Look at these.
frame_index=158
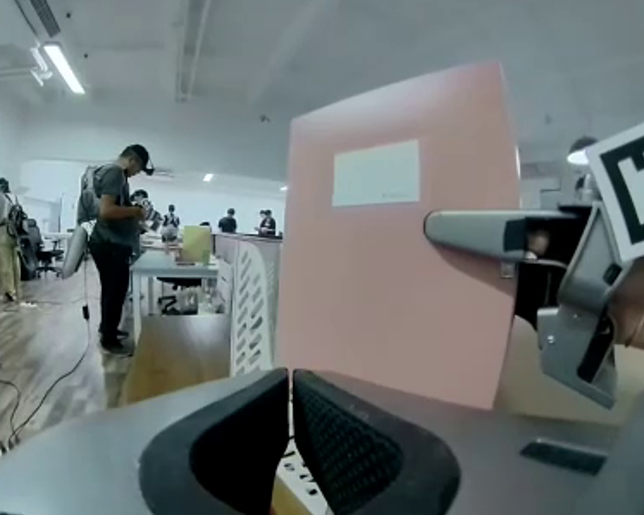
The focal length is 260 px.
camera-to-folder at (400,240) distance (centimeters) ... 22.0
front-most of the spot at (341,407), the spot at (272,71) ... spot at (341,407)
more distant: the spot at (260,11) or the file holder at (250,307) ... spot at (260,11)
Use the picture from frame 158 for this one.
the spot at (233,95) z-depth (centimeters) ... 379.0
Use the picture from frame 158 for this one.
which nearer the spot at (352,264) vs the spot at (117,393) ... spot at (352,264)
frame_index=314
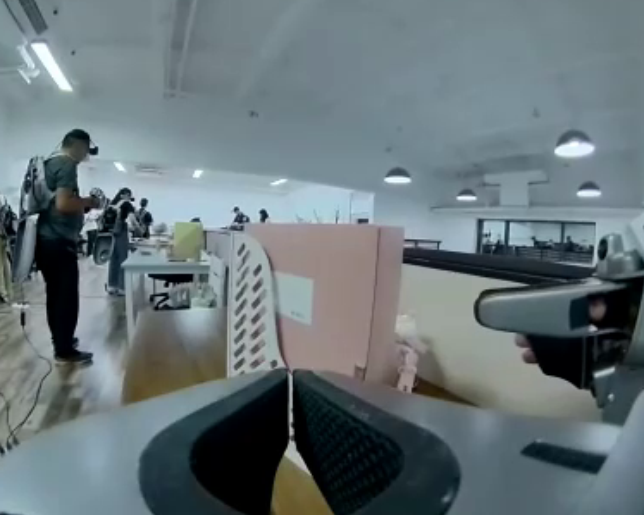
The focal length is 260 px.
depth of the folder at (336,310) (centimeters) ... 27.3
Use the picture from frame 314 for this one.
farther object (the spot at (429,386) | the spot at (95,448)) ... spot at (429,386)
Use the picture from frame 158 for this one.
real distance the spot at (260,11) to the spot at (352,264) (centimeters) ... 337.5
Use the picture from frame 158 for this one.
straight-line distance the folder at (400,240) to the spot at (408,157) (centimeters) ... 7.2
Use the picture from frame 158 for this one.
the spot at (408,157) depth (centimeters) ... 21.5
